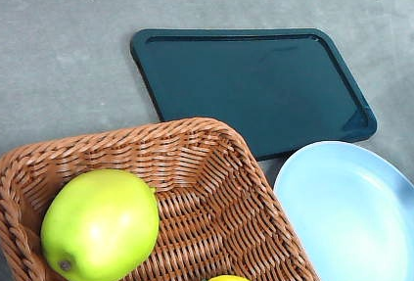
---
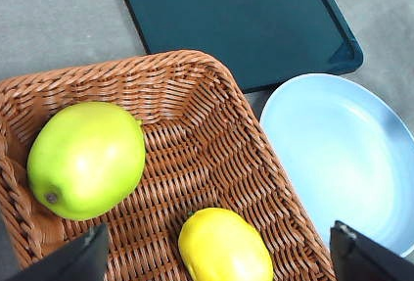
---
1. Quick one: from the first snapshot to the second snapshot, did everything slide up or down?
up
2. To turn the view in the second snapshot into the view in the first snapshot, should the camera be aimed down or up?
up
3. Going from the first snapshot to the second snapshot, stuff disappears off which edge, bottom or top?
top
